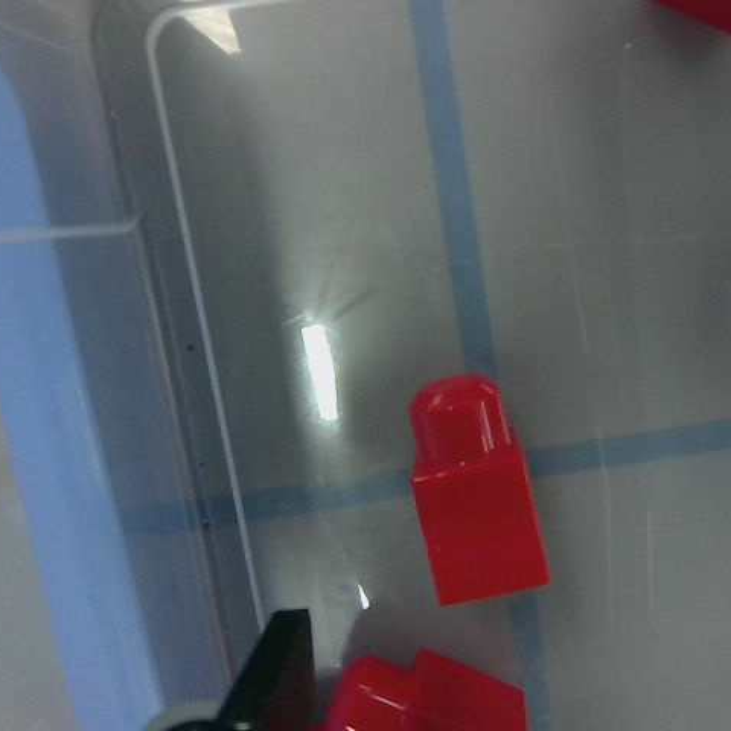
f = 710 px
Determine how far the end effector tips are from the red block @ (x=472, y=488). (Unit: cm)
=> It measures 3.7 cm.
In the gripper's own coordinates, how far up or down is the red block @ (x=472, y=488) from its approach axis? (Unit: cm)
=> You'd move 2.3 cm up.
